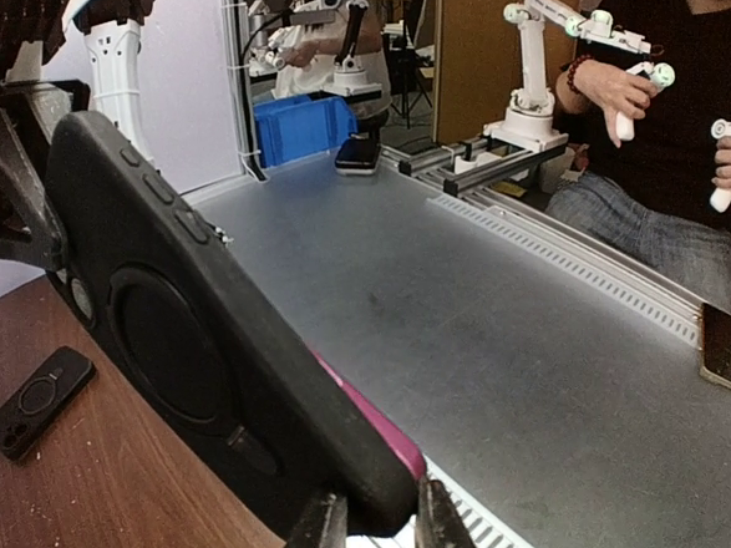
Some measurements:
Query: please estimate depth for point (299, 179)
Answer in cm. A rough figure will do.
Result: approx. 76 centimeters
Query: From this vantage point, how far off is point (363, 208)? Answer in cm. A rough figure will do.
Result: approx. 66 centimeters
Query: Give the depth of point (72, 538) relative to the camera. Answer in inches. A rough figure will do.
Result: approx. 10 inches
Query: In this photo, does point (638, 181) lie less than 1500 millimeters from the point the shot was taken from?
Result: yep
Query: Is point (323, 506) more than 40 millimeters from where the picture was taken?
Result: yep
